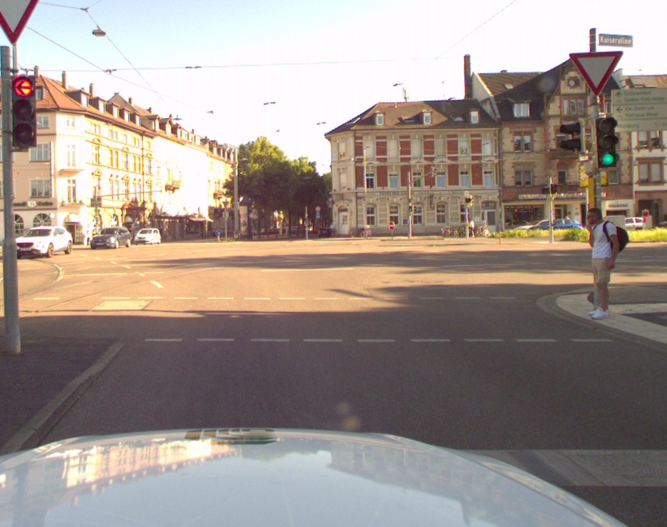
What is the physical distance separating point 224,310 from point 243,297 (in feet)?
5.71

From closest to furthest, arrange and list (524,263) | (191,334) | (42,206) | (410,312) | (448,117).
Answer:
(191,334), (410,312), (524,263), (42,206), (448,117)

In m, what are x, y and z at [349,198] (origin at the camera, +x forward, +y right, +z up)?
(59.16, 1.14, 6.88)

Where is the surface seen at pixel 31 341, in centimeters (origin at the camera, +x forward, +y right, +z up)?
(635, -381, -99)

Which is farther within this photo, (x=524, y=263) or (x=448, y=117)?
(x=448, y=117)

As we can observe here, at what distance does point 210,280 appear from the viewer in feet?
44.9

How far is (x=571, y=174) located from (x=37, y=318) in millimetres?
62225

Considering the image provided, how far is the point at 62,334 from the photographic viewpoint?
6786 millimetres

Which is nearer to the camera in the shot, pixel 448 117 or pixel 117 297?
pixel 117 297

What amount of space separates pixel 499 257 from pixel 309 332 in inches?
616

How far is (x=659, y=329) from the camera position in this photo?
8.46m

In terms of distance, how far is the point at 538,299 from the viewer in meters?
11.6

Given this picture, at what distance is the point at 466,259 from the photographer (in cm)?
2120

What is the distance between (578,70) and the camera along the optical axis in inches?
383

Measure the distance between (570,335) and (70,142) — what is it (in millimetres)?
56454

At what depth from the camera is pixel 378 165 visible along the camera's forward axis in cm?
5904

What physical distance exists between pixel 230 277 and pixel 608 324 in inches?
341

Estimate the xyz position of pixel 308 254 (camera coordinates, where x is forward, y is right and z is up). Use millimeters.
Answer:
(24012, -1300, 393)

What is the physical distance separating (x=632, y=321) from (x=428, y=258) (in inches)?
513

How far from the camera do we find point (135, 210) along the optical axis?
67.3 meters

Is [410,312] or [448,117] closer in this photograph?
[410,312]

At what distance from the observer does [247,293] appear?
11.3 metres

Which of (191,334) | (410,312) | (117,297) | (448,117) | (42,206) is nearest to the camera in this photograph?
(191,334)
